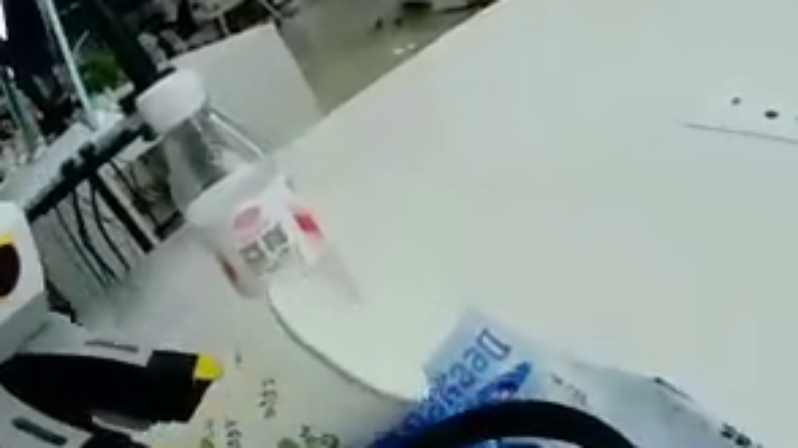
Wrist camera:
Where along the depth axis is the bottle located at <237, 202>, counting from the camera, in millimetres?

about 262 mm

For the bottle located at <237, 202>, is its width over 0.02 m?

yes

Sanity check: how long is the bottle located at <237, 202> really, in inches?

about 4.3 in

